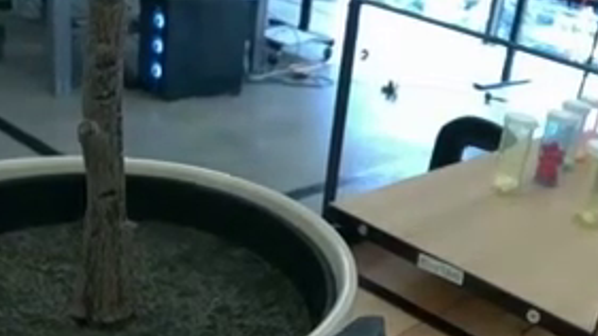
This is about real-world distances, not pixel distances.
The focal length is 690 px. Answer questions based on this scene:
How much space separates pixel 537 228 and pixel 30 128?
2.398 metres

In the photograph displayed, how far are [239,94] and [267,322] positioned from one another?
10.270 ft

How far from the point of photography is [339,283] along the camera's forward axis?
20.0 centimetres

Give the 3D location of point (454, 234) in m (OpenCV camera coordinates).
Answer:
(0.104, 0.045, 0.450)

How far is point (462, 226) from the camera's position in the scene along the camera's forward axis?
0.465 metres

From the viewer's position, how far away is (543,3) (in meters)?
3.576

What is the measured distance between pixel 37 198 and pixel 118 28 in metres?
0.084

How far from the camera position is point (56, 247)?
0.229 meters

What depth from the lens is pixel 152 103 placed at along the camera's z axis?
9.968 ft

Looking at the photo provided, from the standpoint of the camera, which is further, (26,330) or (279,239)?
(279,239)

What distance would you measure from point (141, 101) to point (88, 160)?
2935mm

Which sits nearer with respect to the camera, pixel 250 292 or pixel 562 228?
pixel 250 292

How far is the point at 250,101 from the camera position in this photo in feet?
10.694

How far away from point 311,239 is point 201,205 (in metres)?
0.047

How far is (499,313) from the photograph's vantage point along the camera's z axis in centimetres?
44.3

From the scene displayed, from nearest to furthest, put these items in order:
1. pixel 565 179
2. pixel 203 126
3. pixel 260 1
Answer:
pixel 565 179
pixel 203 126
pixel 260 1

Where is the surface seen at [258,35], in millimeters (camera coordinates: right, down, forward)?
(-169, -621, 3420)

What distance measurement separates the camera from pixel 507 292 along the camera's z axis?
0.388 metres

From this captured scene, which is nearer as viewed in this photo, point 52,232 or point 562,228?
point 52,232

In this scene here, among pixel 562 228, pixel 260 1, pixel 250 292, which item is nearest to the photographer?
pixel 250 292

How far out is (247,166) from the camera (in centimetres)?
251.5

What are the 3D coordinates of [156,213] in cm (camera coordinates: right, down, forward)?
(-4.7, 1.6, 25.2)

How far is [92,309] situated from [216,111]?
112.60 inches
